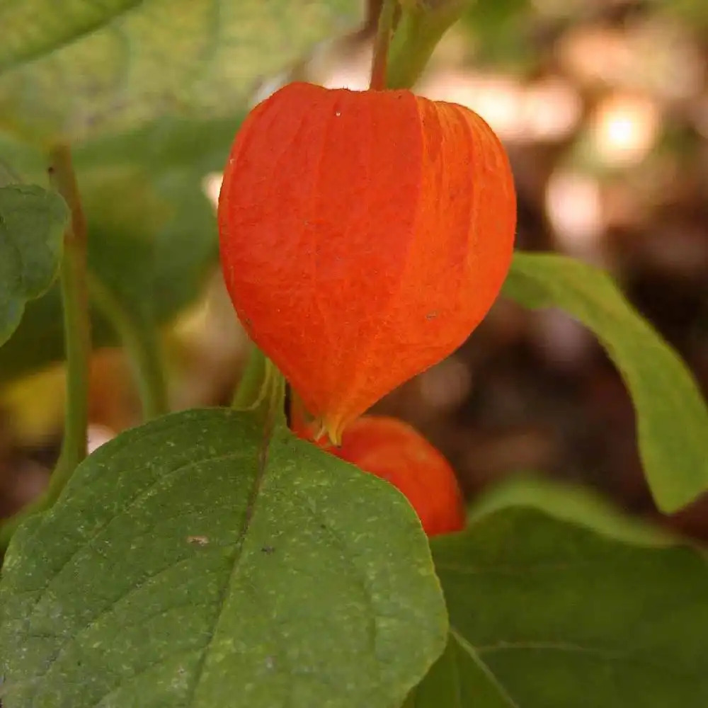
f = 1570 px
Q1. Jaw opening for the orange lantern husk @ <362, 238>? I need it in cm. Use a full sentence.
A1. The real-world width of the orange lantern husk @ <362, 238> is close to 4.1 centimetres.

Q2. How wide is the green stem @ <73, 326> where the fingers would close on it? I need it in cm. Use a full sentence.
A2. The estimated width of the green stem @ <73, 326> is 0.4 centimetres.

Q3. Does the orange lantern husk @ <362, 238> or the green stem @ <73, 326> sit farther from the camera? Use a full sentence.
A3. Depth comparison of the orange lantern husk @ <362, 238> and the green stem @ <73, 326>: the farther is the green stem.

